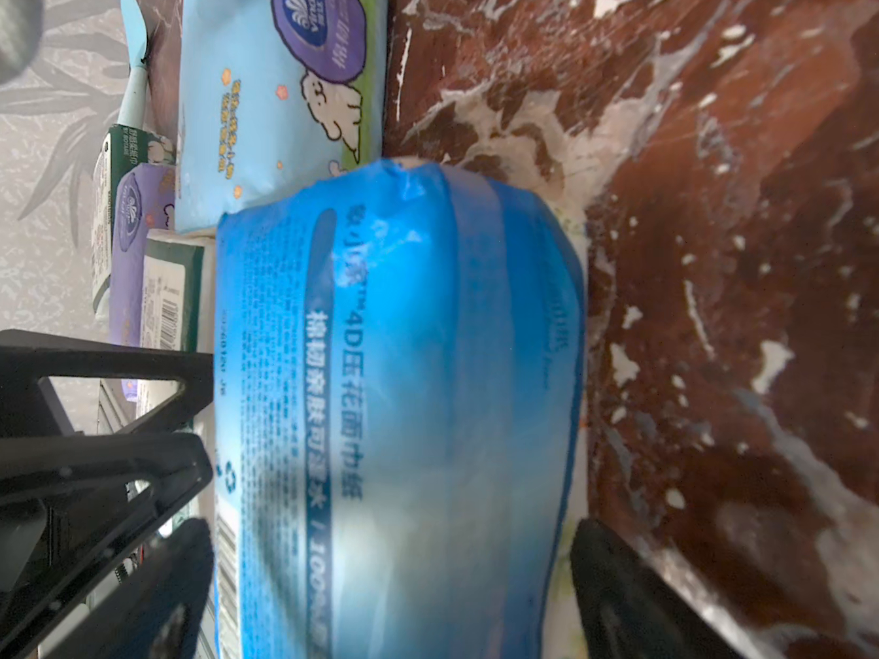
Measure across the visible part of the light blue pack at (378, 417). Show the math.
Actual span ~ 8.7 cm
Edge pixels: (216, 417), (577, 418)
Span in pixels = sqrt((577 - 216)**2 + (418 - 417)**2) = 361 px
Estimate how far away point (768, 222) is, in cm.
9.0
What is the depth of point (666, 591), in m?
0.071
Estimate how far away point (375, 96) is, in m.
0.176
